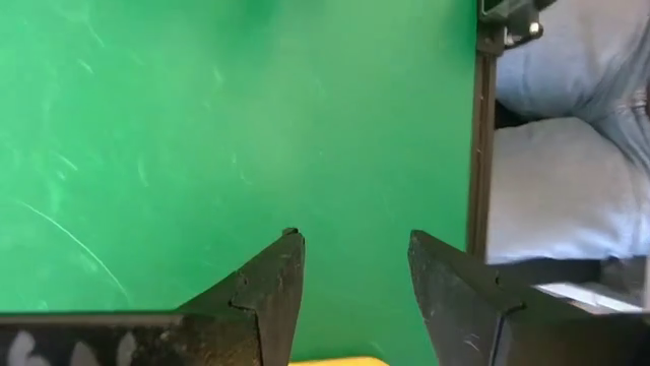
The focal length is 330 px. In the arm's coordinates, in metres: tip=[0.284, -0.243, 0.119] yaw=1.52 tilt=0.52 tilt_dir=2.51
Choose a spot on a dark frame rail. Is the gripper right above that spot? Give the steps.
Dark frame rail: pixel (483, 153)
Spot straight below the gripper: (288, 227)
Gap right in the picture ≈ 0.157 m
Gap up in the picture ≈ 0.059 m
Picture right, in the arm's axes = (cos(yaw), sin(yaw)) = (cos(1.52), sin(1.52)) = (0.051, 0.999)
Picture up, in the arm's axes = (-sin(yaw), cos(yaw)) = (-0.999, 0.051)
Move = gap right × picture right + gap up × picture up = 0.157 × (0.051, 0.999) + 0.059 × (-0.999, 0.051) = (-0.051, 0.160) m
New position = tip + move = (0.284, -0.243) + (-0.051, 0.160) = (0.233, -0.083) m
Distance to move = √((-0.051)² + 0.160²) = 0.168 m
Lined up (within 0.02 m)? 0.168 ≥ 0.02, so no
